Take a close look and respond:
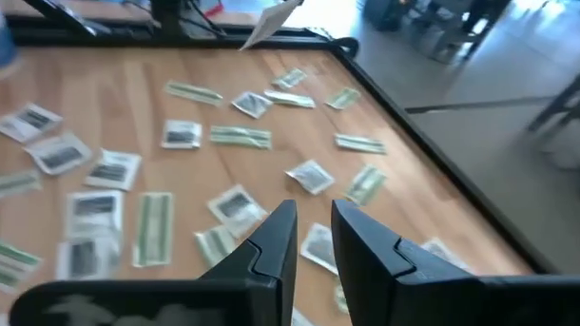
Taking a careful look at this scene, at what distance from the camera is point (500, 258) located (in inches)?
16.55

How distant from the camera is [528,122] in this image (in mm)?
2720

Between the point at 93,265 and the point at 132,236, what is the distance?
4.3 centimetres

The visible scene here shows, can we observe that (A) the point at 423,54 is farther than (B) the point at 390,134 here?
Yes

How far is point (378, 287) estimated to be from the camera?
0.068m

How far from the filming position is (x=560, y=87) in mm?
3415

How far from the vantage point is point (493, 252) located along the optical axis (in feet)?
1.396

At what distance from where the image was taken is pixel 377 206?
0.434 meters

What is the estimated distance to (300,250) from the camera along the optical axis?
0.357 metres

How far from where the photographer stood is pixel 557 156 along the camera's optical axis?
2425 mm

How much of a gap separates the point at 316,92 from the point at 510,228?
0.388m

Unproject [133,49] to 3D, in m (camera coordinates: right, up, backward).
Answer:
(-0.280, 0.203, -0.553)

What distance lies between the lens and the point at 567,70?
3.709m

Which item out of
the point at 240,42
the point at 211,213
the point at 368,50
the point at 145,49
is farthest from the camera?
the point at 368,50

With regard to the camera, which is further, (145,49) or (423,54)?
(423,54)

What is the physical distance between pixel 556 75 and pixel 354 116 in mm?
4423

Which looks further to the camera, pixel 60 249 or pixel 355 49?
pixel 355 49

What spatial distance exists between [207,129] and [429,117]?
230.2cm

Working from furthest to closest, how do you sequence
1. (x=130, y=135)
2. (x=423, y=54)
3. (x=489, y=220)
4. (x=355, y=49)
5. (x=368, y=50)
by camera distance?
(x=423, y=54) > (x=368, y=50) > (x=355, y=49) > (x=489, y=220) > (x=130, y=135)

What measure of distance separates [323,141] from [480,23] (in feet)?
11.839

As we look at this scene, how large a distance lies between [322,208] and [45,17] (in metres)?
0.552

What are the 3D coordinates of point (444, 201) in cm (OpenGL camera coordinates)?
(23.8, -6.0, -47.4)

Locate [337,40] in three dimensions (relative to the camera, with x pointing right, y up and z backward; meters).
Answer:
(0.112, 0.290, -0.730)
